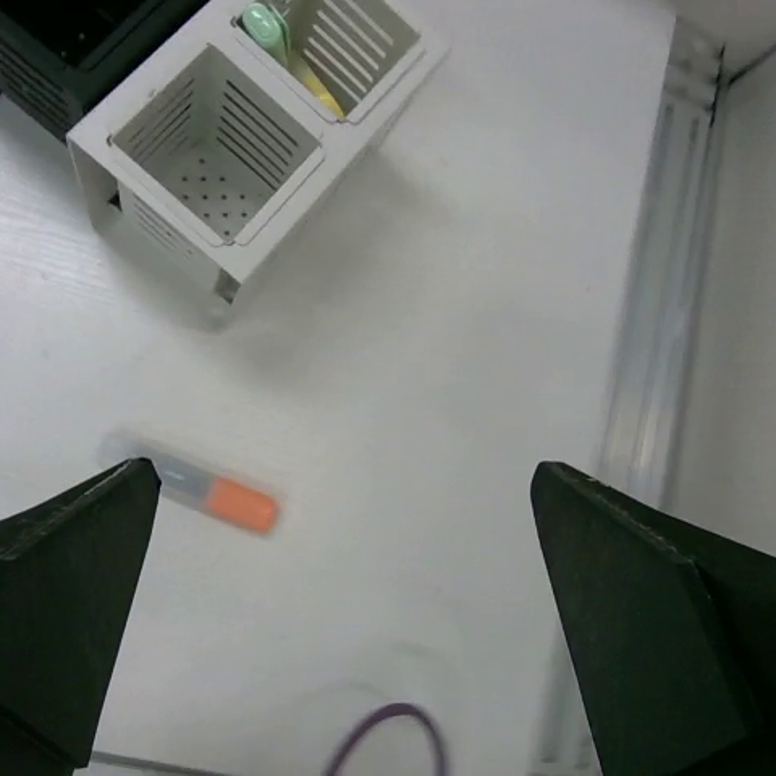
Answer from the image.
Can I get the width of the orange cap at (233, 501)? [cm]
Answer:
2.4cm
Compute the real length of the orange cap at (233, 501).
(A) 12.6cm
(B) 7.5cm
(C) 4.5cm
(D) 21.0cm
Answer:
C
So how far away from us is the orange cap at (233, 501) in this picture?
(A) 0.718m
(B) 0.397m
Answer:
B
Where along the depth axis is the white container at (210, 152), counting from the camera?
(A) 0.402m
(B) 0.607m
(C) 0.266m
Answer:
A
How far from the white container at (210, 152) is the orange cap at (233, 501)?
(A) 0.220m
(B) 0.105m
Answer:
A
